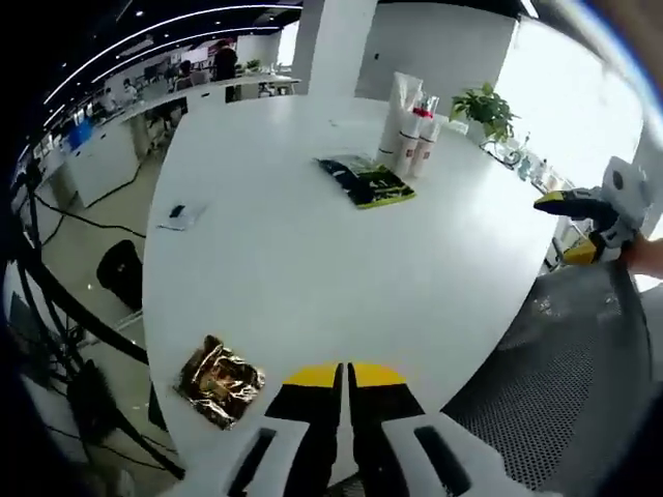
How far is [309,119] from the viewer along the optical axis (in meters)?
0.533

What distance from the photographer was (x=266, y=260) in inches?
8.35

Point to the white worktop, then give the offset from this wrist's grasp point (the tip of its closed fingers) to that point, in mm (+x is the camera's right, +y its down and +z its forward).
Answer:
[310, 259], offset (-30, -53, 98)

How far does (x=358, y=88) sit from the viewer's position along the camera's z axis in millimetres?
2855

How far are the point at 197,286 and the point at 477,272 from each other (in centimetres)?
32.7

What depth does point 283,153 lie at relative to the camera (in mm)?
363

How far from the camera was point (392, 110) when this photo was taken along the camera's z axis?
0.298m

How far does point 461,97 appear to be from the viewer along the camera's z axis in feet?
2.694

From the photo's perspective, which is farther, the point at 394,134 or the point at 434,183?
the point at 434,183

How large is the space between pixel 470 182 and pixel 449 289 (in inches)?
14.56

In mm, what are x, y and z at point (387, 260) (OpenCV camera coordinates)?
(51, -1, 238)

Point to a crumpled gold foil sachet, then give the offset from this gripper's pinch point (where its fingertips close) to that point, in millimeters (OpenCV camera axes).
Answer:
(218, 381), offset (-91, 40, 4)

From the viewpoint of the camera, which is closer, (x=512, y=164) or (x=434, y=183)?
(x=434, y=183)

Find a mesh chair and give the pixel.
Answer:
(579,383)

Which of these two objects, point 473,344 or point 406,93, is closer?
point 473,344

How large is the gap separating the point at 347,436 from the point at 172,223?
304 millimetres

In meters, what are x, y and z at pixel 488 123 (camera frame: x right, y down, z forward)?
(0.754, -0.710, 0.771)

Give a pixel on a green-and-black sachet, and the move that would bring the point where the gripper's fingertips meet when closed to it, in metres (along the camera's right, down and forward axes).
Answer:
(365, 181), offset (0.039, -0.176, 0.204)

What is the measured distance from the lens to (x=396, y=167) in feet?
1.167

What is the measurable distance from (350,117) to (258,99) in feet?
1.535

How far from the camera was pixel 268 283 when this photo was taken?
19.6 cm
